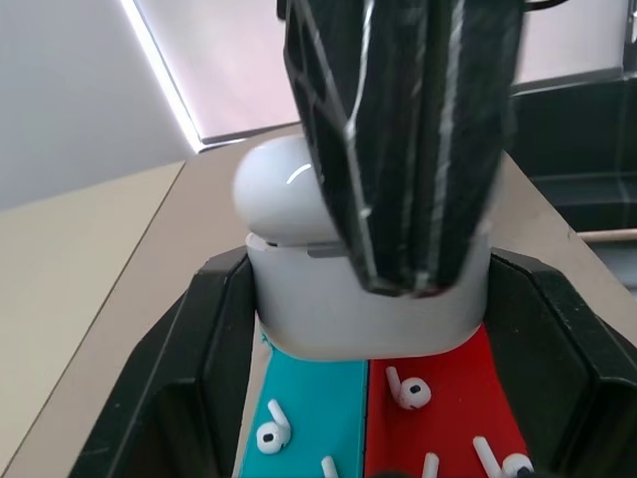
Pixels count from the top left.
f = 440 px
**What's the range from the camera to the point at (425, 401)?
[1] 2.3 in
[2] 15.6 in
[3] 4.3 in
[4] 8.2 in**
4

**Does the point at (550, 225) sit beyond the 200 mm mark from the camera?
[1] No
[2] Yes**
2

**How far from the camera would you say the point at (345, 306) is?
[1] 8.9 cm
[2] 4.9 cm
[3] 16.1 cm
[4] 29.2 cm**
1

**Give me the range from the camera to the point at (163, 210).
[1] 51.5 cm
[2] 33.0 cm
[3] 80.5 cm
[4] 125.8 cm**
1

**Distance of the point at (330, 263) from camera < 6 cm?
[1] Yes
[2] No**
2

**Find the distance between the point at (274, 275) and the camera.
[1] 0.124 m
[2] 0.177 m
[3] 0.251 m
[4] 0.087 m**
4

